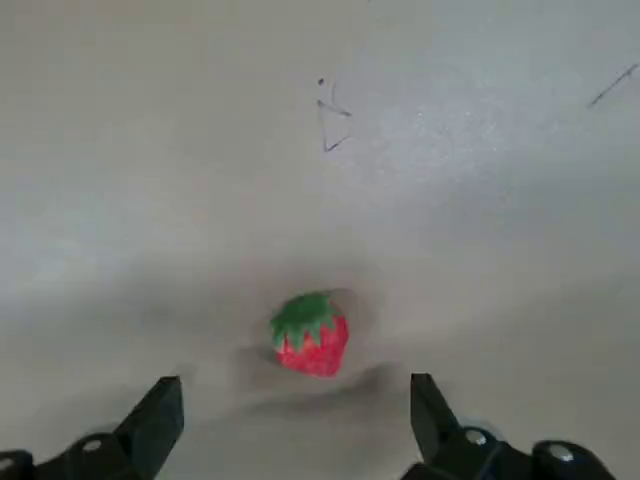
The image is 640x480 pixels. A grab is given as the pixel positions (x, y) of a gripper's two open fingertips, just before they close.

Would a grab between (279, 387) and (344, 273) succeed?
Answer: Yes

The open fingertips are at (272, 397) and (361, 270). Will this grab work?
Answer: Yes

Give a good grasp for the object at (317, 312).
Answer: [[247, 330], [372, 337]]

